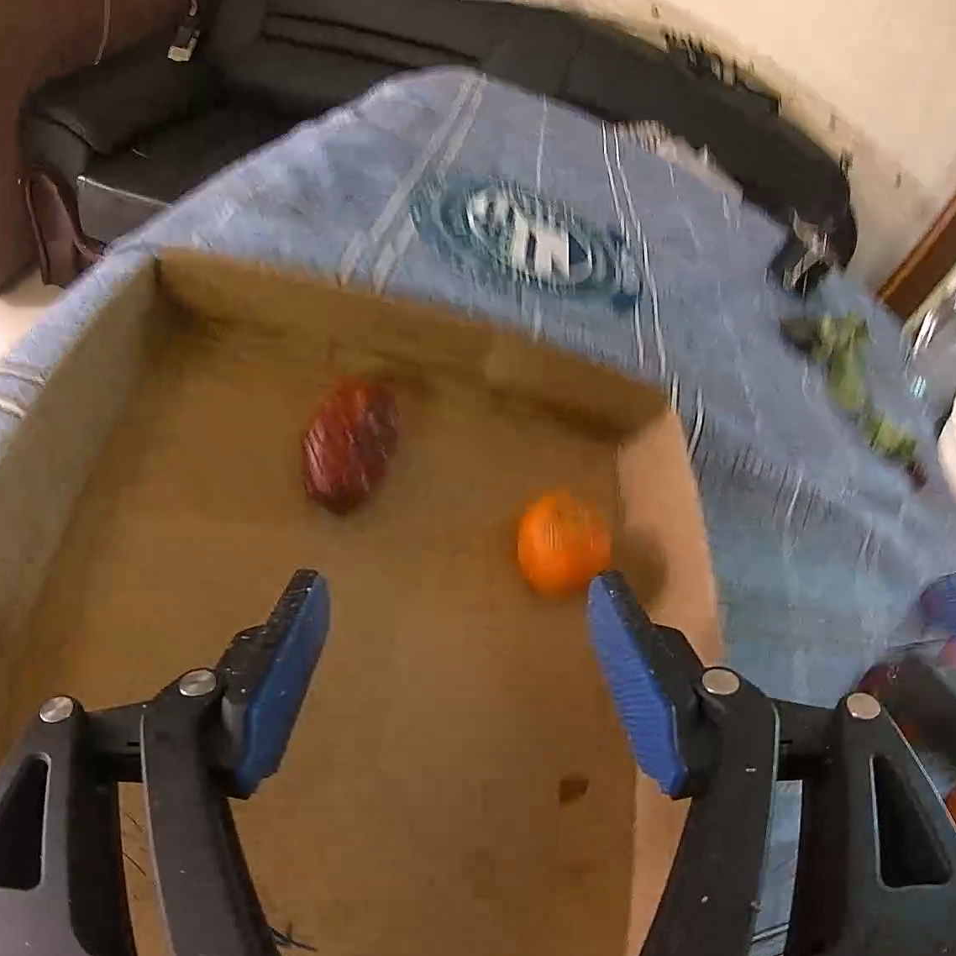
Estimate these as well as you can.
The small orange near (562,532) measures 30 millimeters across.
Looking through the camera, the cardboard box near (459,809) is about 117 millimeters away.
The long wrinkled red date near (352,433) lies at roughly 154 millimeters from the camera.
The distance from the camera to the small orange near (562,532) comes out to 158 millimeters.
